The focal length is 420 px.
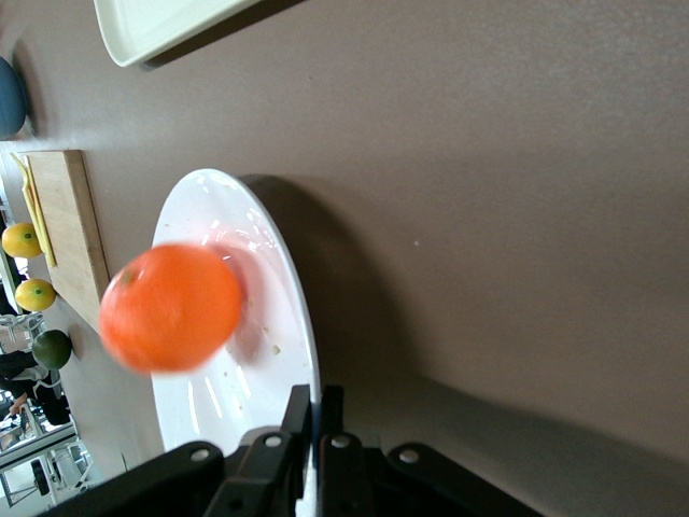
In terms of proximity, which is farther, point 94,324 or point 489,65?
point 94,324

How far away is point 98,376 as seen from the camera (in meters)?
0.700

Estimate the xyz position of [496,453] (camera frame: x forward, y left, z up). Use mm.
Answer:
(152, -55, -71)

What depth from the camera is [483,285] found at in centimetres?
13.9

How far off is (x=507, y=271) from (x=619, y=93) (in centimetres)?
5.7

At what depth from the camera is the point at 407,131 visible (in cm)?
14.7

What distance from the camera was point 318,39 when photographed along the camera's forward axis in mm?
166

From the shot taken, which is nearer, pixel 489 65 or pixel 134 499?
pixel 134 499

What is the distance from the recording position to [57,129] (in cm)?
49.9

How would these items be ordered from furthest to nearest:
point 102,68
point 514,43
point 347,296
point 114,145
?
1. point 114,145
2. point 102,68
3. point 347,296
4. point 514,43

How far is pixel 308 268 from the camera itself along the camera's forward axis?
0.673 ft

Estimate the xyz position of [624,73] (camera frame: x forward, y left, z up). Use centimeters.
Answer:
(9.9, -6.7, 4.5)

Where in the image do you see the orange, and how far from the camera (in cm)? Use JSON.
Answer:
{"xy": [170, 308], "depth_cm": 19.9}

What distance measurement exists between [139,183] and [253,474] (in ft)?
1.015

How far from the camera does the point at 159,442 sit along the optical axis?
50.8 centimetres

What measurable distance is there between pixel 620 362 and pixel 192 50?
0.254 meters

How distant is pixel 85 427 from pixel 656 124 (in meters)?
1.225

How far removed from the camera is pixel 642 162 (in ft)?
0.330

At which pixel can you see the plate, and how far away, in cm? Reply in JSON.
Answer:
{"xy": [292, 291], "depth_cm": 15.3}
